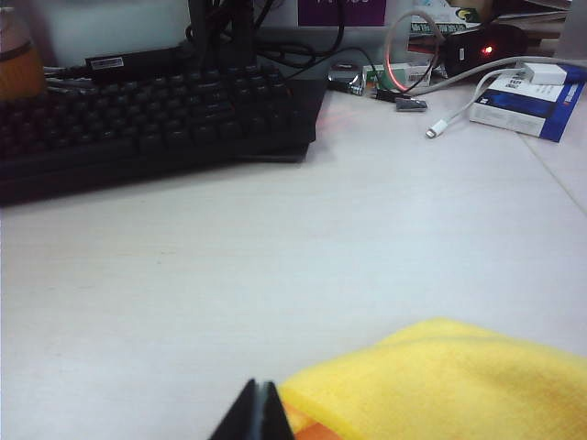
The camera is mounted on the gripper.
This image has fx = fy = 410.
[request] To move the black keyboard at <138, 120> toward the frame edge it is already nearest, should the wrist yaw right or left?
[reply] Right
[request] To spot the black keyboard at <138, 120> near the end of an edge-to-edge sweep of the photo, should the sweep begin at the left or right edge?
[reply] Right
